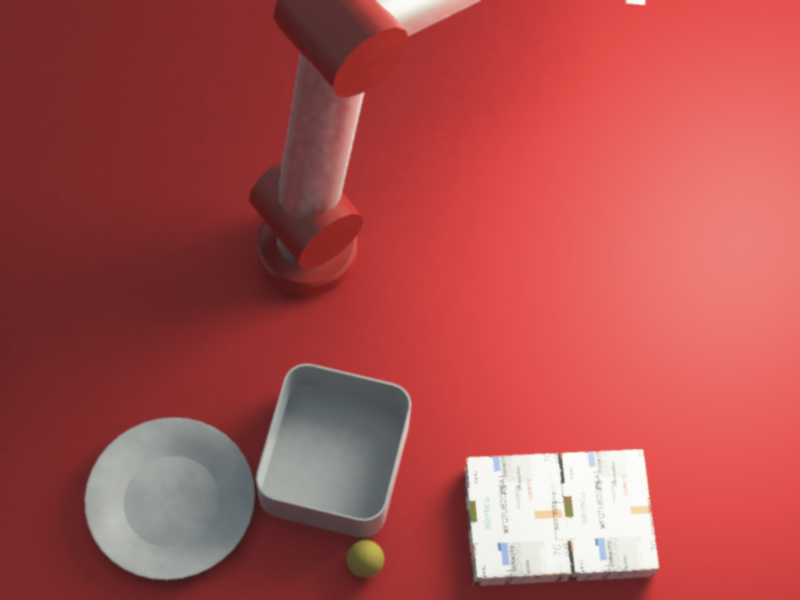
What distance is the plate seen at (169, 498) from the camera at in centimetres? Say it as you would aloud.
One hundred eighty-three centimetres.
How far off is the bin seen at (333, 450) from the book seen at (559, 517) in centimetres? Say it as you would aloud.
Twenty-eight centimetres.
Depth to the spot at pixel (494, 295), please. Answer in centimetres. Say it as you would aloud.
One hundred ninety-seven centimetres.
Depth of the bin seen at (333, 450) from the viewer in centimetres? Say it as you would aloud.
One hundred eighty-seven centimetres.
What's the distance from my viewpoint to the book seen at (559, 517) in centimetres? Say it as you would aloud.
One hundred eighty-one centimetres.
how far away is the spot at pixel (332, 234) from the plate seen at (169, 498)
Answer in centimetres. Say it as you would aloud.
Thirty-seven centimetres.
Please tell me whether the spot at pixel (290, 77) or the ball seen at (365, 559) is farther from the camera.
The spot at pixel (290, 77).
